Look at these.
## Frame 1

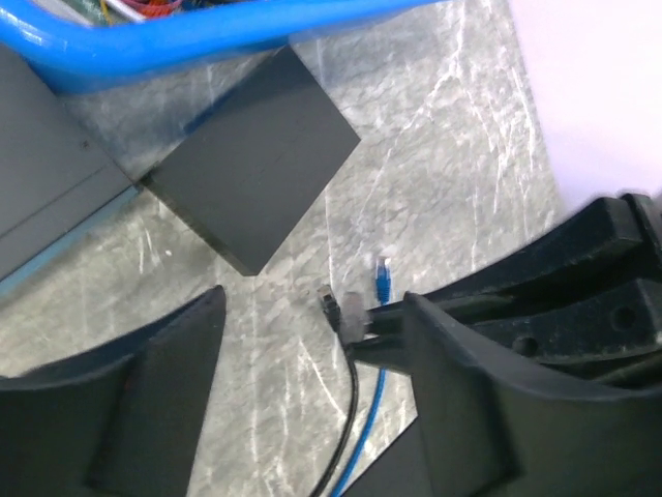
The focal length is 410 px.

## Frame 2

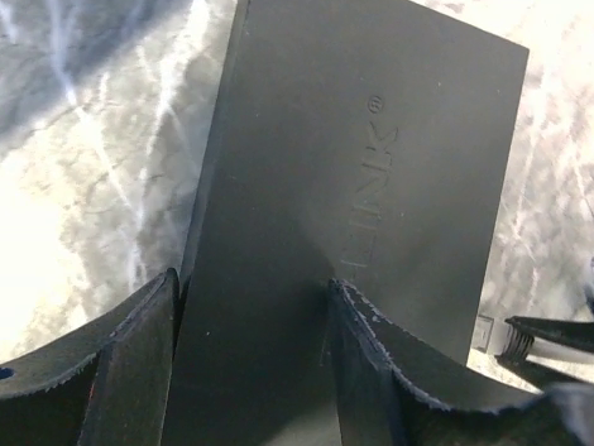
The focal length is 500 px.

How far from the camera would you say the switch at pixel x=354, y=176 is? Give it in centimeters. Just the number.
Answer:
15.3
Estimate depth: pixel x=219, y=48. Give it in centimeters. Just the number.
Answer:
16.4
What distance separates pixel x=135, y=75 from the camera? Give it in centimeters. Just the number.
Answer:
15.5
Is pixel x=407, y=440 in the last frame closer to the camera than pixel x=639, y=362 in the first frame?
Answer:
yes
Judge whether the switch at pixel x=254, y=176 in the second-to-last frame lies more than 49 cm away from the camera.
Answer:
no
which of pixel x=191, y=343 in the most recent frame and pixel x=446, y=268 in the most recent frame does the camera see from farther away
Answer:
pixel x=446, y=268 in the most recent frame
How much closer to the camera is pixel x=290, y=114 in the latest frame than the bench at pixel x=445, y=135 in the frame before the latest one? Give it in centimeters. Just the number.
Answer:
33.0
